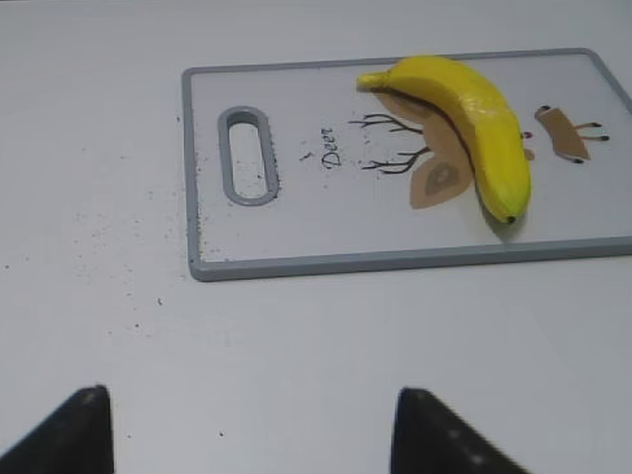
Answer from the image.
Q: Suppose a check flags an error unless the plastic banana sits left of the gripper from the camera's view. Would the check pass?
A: No.
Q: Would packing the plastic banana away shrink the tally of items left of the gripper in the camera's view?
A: No.
